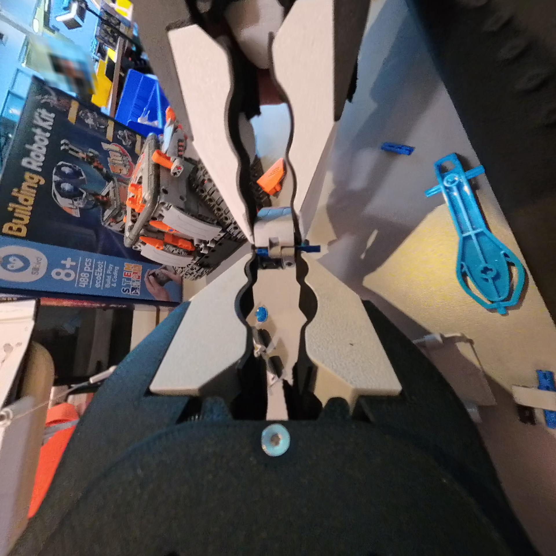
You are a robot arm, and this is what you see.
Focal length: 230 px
From where the picture was taken, point (19, 87) is about 487.4 centimeters away.
From where the picture was taken, point (258, 126) is about 30.9 centimeters away.
From where the picture was taken, point (360, 374) is about 6.6 centimeters away.
From where the picture was taken, point (15, 240) is about 26.9 centimeters away.
From where the picture was taken, point (479, 347) is about 12.6 centimeters away.
From where the picture was taken, point (294, 93) is about 10.2 centimeters away.
The estimated depth of point (335, 237) from the camera is 20.1 centimeters.
